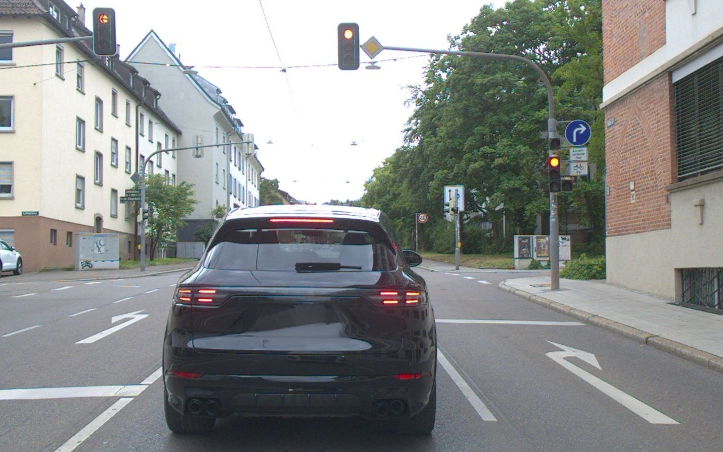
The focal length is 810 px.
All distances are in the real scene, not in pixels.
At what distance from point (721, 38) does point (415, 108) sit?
135ft

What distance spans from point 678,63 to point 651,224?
3.36 meters

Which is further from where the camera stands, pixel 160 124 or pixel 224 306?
pixel 160 124

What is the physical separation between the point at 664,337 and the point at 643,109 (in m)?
7.76

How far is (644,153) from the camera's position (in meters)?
17.6

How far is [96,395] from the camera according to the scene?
7302 millimetres

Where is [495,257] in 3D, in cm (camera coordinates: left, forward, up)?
(-714, 4339, -162)

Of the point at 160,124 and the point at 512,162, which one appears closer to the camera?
the point at 512,162

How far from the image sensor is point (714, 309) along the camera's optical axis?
46.6 ft

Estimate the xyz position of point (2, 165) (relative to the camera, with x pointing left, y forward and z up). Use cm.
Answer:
(1630, 3694, 265)

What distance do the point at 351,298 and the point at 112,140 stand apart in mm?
45788

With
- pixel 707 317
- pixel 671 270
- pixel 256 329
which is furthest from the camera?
pixel 671 270

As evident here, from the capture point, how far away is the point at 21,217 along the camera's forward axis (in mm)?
36790

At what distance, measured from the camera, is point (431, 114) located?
5307cm

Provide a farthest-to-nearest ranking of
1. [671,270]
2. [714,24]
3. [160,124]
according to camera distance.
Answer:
[160,124] → [671,270] → [714,24]

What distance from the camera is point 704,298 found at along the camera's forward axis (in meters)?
15.1

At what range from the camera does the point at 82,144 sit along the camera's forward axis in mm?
43099

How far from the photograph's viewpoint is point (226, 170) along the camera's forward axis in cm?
7635

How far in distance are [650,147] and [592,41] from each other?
28.8 ft

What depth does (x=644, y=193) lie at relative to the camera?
17676 millimetres

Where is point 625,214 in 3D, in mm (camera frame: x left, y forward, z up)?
(-6115, 18888, 261)

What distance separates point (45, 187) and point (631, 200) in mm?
27865

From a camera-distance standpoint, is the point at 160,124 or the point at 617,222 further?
the point at 160,124
